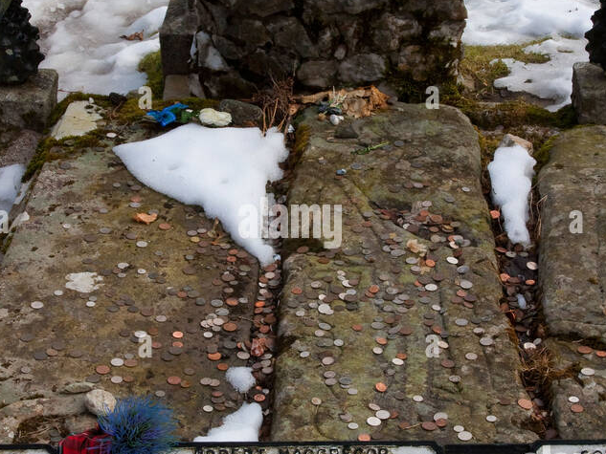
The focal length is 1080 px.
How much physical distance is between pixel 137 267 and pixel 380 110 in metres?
1.87

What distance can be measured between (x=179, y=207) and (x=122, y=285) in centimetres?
69

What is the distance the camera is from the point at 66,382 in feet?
14.1

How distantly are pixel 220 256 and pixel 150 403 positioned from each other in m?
1.18

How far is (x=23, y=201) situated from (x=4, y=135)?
0.85m

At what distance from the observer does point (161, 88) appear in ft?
22.0

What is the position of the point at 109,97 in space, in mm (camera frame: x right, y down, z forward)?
(-1130, -754, 6317)

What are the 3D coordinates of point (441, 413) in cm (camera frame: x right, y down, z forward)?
(54, 73, 417)

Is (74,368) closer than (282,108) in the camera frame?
Yes

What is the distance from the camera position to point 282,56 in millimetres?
6295

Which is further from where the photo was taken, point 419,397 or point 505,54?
point 505,54

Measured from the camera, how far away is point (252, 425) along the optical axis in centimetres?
417

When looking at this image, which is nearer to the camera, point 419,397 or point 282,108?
point 419,397

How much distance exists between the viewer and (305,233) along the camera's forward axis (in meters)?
5.21

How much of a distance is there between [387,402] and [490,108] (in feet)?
8.60

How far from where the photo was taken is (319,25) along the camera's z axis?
621 centimetres

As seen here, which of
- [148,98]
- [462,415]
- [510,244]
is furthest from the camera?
[148,98]

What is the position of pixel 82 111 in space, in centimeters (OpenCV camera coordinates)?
(-126, -66, 620)

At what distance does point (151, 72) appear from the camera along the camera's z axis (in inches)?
274

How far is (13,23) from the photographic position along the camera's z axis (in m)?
6.00

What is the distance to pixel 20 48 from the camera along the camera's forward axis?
240 inches

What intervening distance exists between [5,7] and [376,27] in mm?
2057

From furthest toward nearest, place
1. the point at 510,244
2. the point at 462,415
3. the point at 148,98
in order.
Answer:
the point at 148,98
the point at 510,244
the point at 462,415
